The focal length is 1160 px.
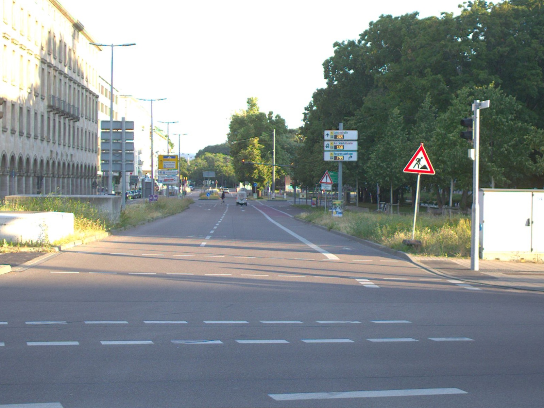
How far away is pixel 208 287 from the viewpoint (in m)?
20.0

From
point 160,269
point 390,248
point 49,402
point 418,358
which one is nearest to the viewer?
point 49,402

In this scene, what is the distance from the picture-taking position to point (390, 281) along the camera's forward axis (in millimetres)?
22739

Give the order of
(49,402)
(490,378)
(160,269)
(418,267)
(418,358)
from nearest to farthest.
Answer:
(49,402) < (490,378) < (418,358) < (160,269) < (418,267)

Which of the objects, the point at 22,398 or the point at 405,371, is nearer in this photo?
the point at 22,398

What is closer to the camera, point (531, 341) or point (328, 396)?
point (328, 396)

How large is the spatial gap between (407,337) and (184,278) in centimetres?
912

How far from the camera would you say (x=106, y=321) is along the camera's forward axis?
47.4 ft

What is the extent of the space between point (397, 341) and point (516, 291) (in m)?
9.08

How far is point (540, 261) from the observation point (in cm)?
2833

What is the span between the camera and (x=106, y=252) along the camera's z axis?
2820cm

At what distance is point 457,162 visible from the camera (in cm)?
4124

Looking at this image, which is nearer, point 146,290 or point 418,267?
point 146,290

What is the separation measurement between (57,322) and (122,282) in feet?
19.9

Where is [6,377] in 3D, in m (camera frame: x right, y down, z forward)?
(-2.28, 1.48, 9.98)

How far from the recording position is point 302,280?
22374 millimetres

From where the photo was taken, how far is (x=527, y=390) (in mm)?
9558

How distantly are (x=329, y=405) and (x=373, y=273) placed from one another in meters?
16.0

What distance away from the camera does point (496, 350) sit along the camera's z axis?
40.1 ft

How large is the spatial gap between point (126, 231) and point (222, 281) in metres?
19.0

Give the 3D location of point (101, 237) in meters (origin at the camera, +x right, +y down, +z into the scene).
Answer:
(-4.96, 0.98, 33.89)

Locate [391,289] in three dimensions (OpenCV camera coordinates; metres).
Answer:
(2.16, 1.54, 21.07)

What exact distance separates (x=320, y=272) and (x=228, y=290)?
4927 millimetres
